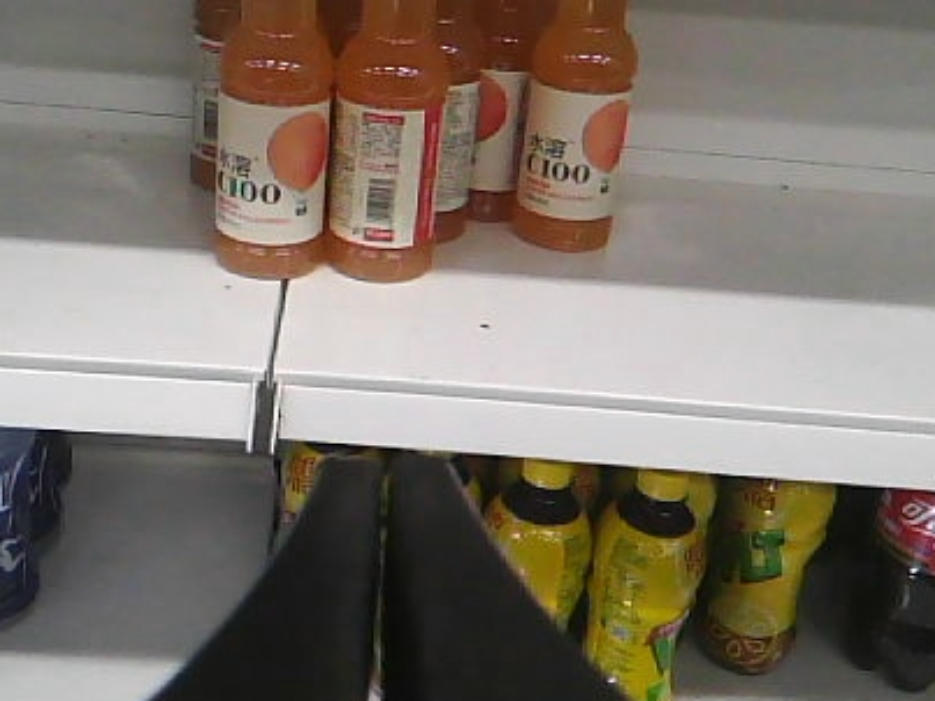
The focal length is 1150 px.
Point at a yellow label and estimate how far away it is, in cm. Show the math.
Pixel: (643, 586)
Opposite edges: (589, 600), (680, 621)
Span in pixels = √((680 - 589)² + (621 - 600)²) = 93 px
Real span ≈ 5.4 cm
Distance = focal length × real span / span in pixels = 1150 × 5.4 / 93 = 66.8 cm
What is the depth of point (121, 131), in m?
0.855
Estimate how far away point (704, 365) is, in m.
0.608
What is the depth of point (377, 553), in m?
0.096
